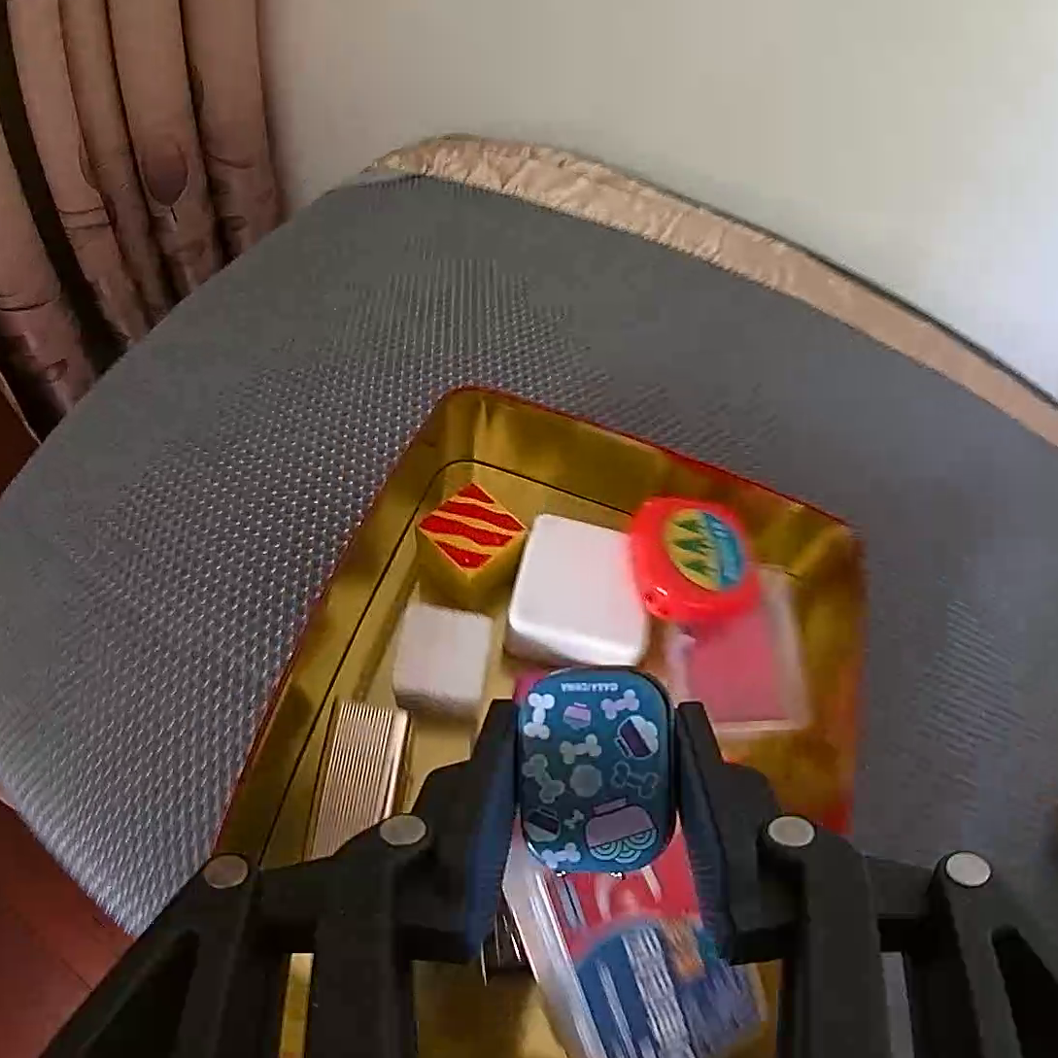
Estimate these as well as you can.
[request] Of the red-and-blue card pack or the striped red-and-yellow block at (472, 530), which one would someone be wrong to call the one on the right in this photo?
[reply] the striped red-and-yellow block
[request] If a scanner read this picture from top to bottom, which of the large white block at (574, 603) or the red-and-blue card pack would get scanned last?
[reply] the red-and-blue card pack
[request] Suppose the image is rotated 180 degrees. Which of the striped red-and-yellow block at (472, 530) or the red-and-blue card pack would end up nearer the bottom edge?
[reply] the striped red-and-yellow block
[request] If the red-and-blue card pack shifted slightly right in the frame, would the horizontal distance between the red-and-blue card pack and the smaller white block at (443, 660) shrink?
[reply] no
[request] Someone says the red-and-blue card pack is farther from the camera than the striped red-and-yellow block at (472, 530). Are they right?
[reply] no
